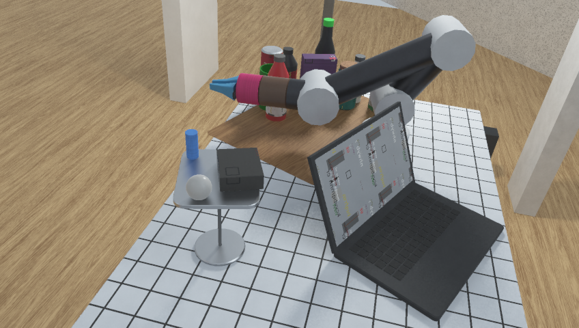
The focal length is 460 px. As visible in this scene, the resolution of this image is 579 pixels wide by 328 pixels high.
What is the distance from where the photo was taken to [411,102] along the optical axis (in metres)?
1.126

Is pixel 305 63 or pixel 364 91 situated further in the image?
pixel 305 63

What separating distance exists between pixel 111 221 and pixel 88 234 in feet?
0.393

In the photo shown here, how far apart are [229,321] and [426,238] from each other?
421 millimetres

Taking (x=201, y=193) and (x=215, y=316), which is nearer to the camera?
(x=201, y=193)

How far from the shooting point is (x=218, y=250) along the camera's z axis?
857 millimetres

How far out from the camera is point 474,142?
1269 millimetres

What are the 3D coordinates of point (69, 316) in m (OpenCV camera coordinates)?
(-0.811, 0.562, 1.699)

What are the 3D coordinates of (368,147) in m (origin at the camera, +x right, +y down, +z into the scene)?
(0.159, -0.034, 0.932)

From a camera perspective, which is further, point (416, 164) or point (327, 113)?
point (416, 164)

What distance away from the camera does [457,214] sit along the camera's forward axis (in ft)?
3.231

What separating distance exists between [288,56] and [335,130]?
0.874ft

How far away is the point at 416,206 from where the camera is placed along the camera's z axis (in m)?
0.998

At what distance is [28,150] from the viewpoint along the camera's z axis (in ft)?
8.324

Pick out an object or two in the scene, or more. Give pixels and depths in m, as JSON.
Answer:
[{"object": "cylinder", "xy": [192, 143], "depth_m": 0.789}, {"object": "ball", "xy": [199, 187], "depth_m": 0.693}, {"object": "laptop", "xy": [396, 217], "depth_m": 0.963}, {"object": "box", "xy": [239, 169], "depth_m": 0.744}]

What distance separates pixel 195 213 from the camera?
0.948 metres

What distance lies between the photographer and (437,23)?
42.62 inches

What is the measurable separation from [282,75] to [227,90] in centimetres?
16.4
